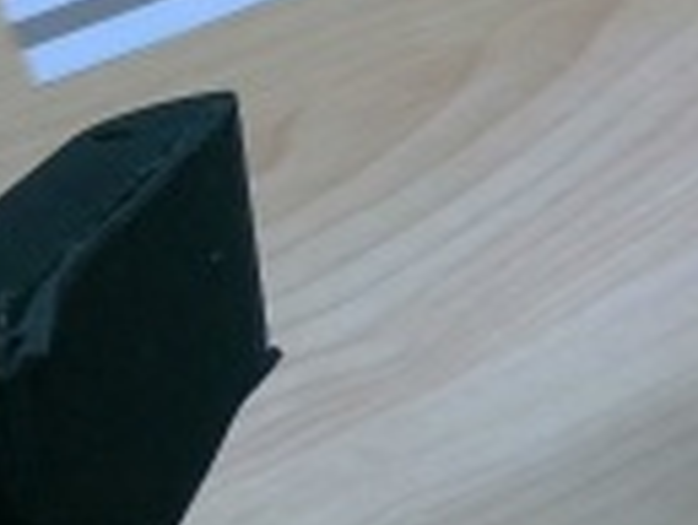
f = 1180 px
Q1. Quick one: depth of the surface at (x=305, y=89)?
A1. It's 301 millimeters away.

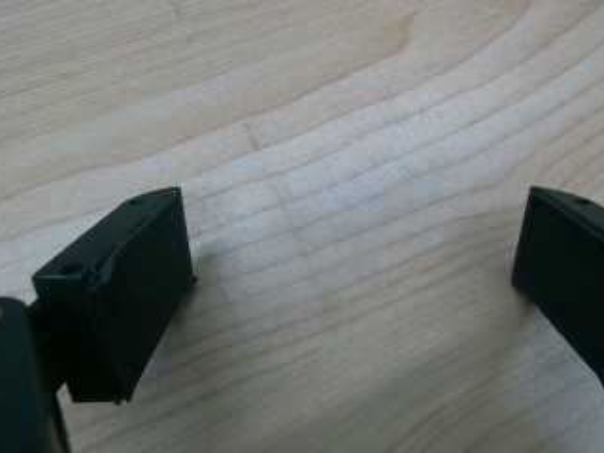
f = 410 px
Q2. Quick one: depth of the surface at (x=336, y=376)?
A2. It's 91 millimeters away.

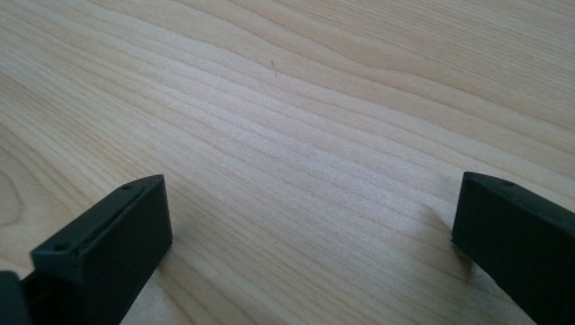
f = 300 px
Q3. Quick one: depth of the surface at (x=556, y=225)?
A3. It's 61 millimeters away.

